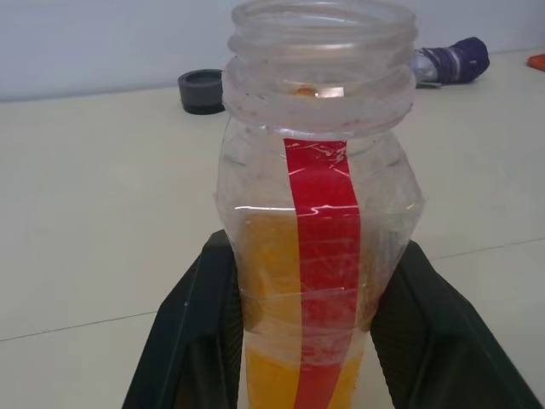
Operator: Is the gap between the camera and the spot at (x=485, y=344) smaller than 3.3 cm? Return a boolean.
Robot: false
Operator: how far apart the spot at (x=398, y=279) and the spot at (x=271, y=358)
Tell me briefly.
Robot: About 3.5 cm.
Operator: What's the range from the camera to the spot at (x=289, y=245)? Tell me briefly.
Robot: Depth: 6.3 cm.
